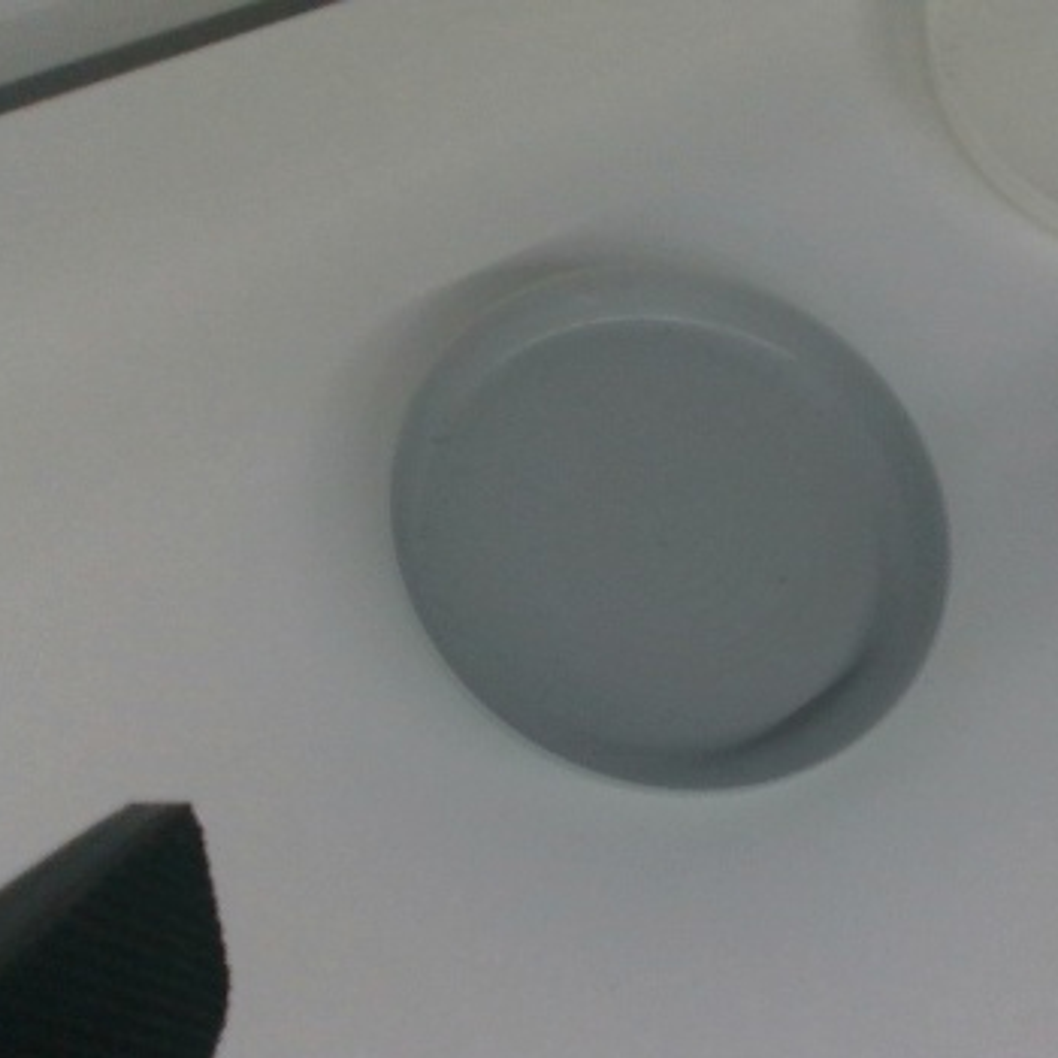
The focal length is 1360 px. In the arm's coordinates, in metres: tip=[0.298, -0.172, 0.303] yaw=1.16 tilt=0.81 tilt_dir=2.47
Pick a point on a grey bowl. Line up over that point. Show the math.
Grey bowl: pixel (669, 521)
Going straight down, the gripper lands at: (462, 1048)
Offset right in the picture ≈ 0.062 m
Offset up in the picture ≈ 0.162 m
Picture right, in the arm's axes = (cos(yaw), sin(yaw)) = (cos(1.16), sin(1.16)) = (0.399, 0.917)
Picture up, in the arm's axes = (-sin(yaw), cos(yaw)) = (-0.917, 0.399)
Move = offset right × picture right + offset up × picture up = 0.062 × (0.399, 0.917) + 0.162 × (-0.917, 0.399) = (-0.124, 0.121) m
New position = tip + move = (0.298, -0.172) + (-0.124, 0.121) = (0.174, -0.051) m
Distance to move = √((-0.124)² + 0.121²) = 0.173 m
Already lined up (within 0.02 m)? 0.173 ≥ 0.02, so no
